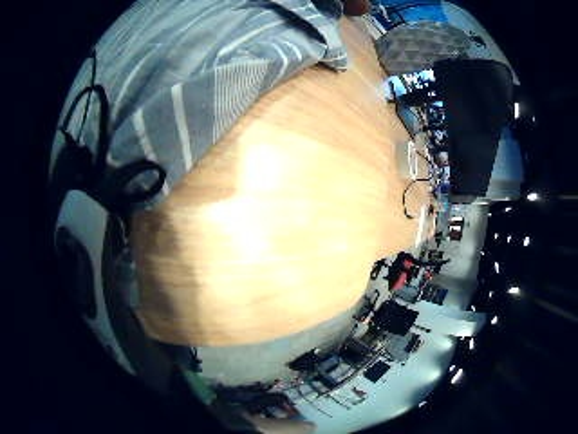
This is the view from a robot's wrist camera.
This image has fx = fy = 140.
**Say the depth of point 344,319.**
approximately 4.7 ft

